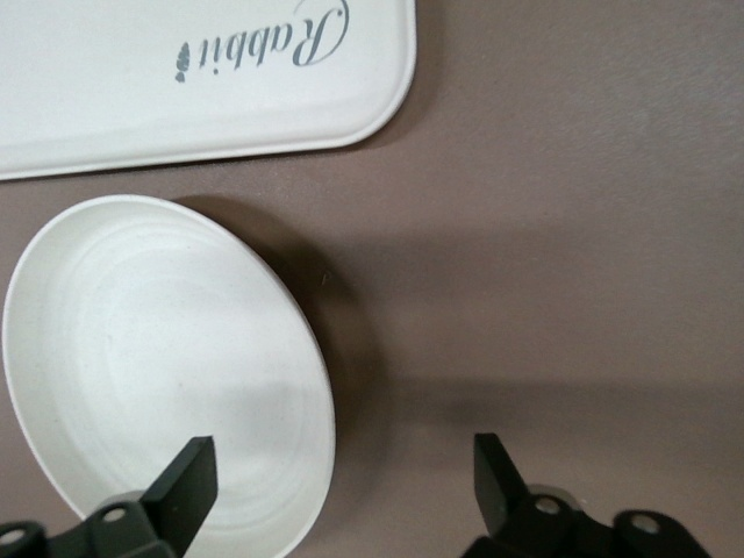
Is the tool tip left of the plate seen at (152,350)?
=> no
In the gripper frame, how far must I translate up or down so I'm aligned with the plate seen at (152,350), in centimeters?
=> up: 1.3 centimeters
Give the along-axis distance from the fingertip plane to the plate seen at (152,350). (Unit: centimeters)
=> 8.2 centimeters
